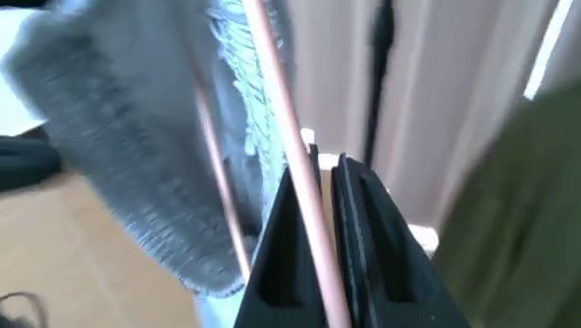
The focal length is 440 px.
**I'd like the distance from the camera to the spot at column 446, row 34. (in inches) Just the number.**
26.1

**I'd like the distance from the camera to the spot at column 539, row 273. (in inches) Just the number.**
15.6

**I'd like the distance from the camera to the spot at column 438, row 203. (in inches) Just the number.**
38.1

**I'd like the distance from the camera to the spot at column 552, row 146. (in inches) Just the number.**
12.2

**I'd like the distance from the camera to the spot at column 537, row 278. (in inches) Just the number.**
15.8

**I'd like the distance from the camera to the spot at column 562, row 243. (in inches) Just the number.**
14.3

